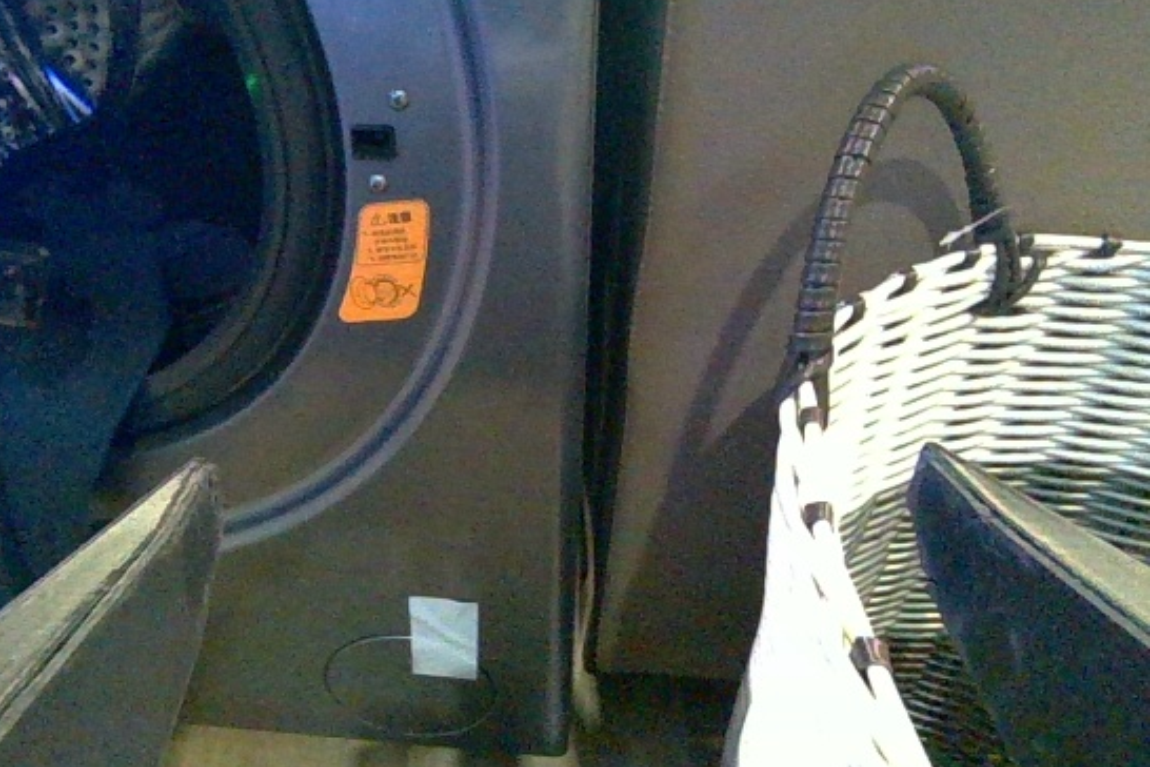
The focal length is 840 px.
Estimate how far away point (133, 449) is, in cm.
45.6
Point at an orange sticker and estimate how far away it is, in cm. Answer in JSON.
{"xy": [386, 262], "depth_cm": 37.2}
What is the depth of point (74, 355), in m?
0.441
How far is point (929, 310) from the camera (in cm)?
32.1
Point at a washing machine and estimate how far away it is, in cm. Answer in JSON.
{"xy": [477, 190], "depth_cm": 35.1}
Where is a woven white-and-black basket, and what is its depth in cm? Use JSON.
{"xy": [946, 382], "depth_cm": 35.8}
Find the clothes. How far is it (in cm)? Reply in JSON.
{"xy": [3, 441], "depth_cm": 44.3}
